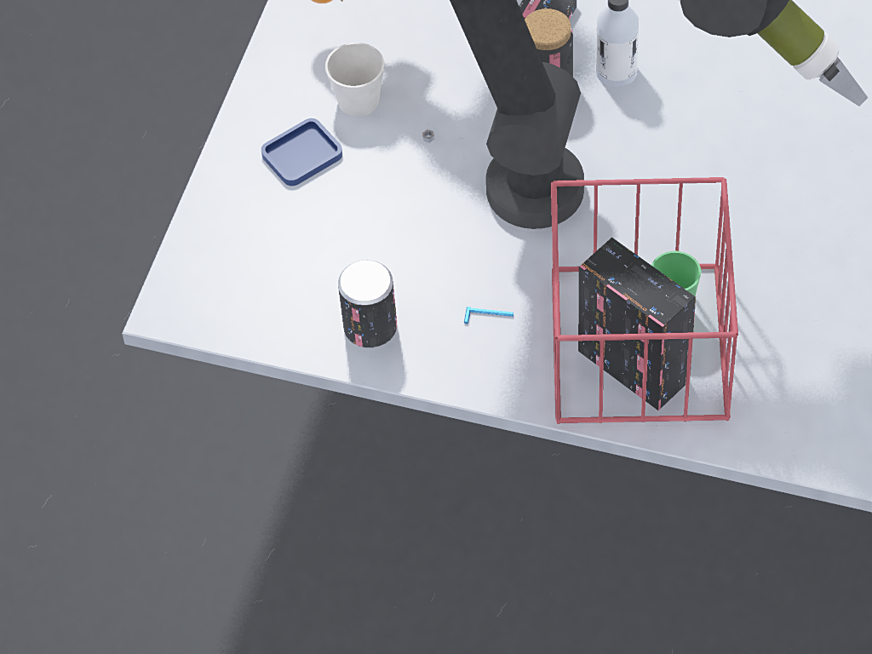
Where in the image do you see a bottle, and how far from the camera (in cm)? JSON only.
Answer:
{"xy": [616, 44], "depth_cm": 363.1}

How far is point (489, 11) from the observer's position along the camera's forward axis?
3.262m

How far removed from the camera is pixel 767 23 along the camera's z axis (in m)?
3.186

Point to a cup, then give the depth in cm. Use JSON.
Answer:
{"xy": [356, 77], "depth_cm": 371.7}

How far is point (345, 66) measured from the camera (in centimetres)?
369.6

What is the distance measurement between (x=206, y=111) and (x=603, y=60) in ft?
3.866

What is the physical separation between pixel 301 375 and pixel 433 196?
347 millimetres

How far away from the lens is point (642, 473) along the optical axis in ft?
13.675

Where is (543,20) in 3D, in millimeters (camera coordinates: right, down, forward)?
(154, -437, 3621)

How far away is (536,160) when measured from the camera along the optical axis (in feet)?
11.329

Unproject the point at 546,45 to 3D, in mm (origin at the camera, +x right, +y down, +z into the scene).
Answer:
(156, -398, 3597)

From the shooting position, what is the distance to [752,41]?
3.748m

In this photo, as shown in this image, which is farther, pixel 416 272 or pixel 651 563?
pixel 651 563

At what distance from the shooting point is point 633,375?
3373 mm

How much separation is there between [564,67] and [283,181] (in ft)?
1.423

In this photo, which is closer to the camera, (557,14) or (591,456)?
(557,14)

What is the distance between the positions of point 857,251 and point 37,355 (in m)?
1.523

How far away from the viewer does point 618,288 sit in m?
3.264

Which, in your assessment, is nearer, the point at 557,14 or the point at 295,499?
the point at 557,14
